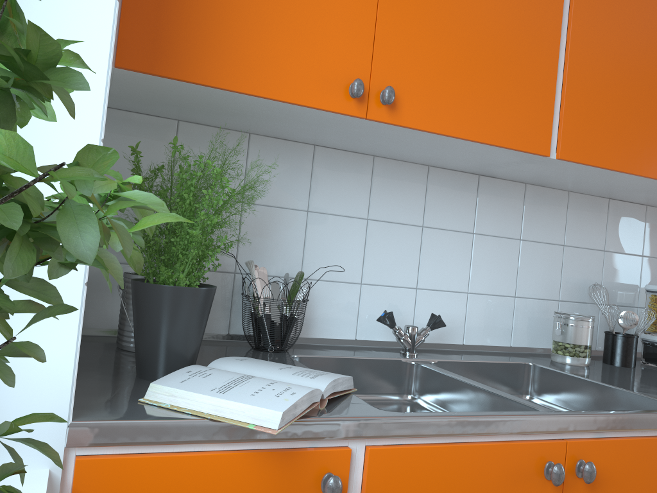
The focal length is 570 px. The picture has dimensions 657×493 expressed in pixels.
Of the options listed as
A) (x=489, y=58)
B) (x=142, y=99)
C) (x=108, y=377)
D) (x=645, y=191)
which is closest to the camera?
(x=108, y=377)

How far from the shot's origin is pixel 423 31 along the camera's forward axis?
128 centimetres

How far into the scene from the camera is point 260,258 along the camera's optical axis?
1517 mm

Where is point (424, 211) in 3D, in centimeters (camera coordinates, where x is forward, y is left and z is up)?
(171, -34, 9)

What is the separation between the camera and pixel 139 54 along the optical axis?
3.45 ft

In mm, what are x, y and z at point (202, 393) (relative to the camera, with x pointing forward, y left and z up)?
(833, 160, -224)

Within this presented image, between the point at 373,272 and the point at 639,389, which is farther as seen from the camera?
the point at 373,272

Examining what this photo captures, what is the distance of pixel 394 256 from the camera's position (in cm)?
167

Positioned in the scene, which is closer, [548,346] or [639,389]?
[639,389]

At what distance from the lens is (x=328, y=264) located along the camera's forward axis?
1.59 metres

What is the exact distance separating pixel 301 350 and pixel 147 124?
685 mm

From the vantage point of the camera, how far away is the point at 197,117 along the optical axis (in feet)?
4.53

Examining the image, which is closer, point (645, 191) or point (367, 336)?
point (367, 336)

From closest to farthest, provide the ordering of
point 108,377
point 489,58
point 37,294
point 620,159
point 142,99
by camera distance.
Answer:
1. point 37,294
2. point 108,377
3. point 142,99
4. point 489,58
5. point 620,159

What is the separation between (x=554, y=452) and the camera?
3.38 feet

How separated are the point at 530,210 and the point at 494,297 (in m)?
0.31

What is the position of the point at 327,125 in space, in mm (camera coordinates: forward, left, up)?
(1330, -38, 268)

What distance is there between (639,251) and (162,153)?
5.57ft

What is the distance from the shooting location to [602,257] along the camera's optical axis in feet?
6.50

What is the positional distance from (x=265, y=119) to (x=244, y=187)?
0.20 metres

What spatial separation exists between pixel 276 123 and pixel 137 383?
0.70 meters

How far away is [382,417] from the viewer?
0.90 metres

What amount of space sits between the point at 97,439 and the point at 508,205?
4.81 ft
